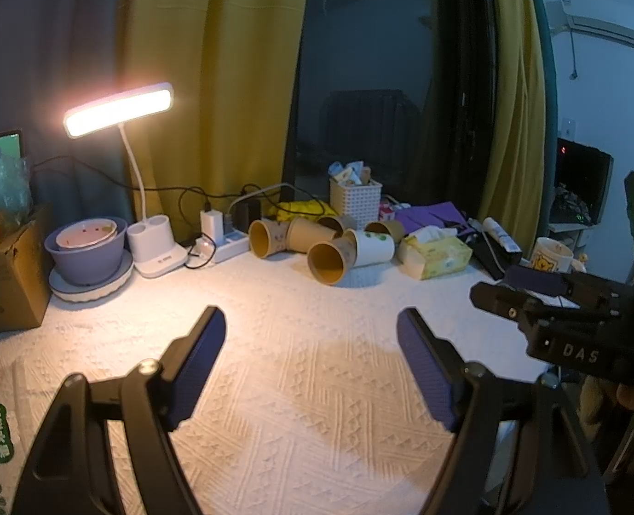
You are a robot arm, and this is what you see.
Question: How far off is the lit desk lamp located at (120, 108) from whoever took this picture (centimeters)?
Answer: It's roughly 25.2cm from the lens.

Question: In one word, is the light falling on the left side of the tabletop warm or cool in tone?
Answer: Warm

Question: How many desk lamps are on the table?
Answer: Just one.

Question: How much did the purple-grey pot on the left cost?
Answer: The photo doesn't show a price, so I can't tell.

